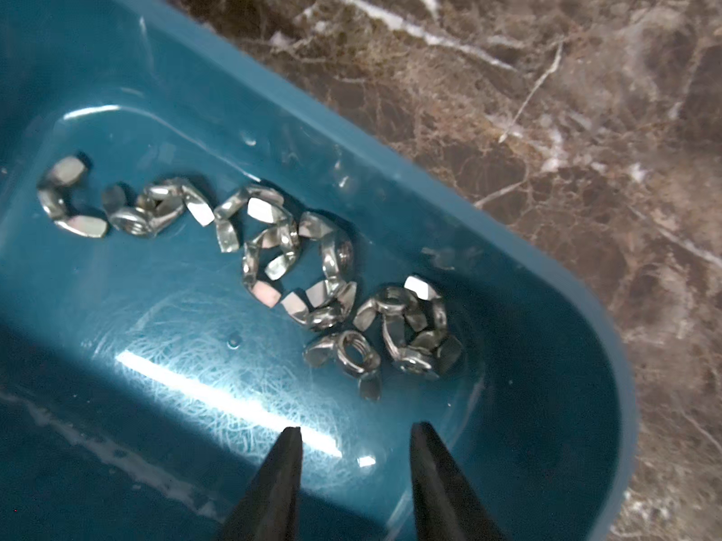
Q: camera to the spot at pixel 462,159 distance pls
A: 14.6 centimeters
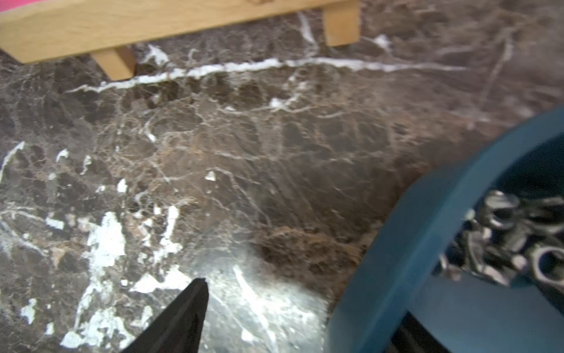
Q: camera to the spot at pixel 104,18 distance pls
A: 9.2 centimeters
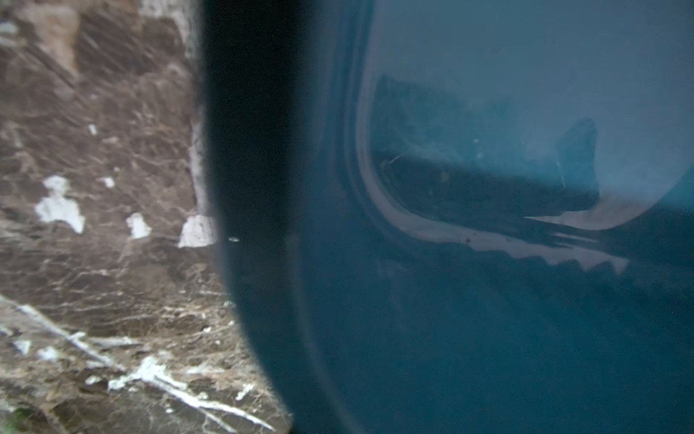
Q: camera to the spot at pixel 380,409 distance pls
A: 6.6 centimeters
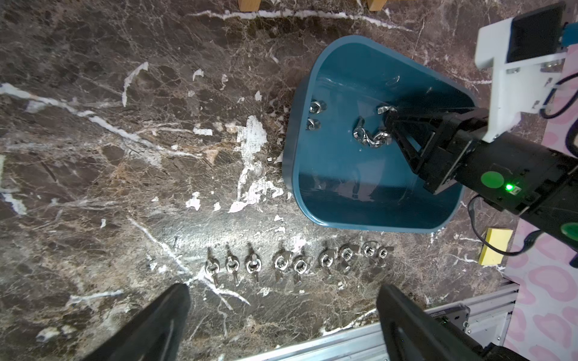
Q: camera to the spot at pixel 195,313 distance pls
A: 23.7 centimeters
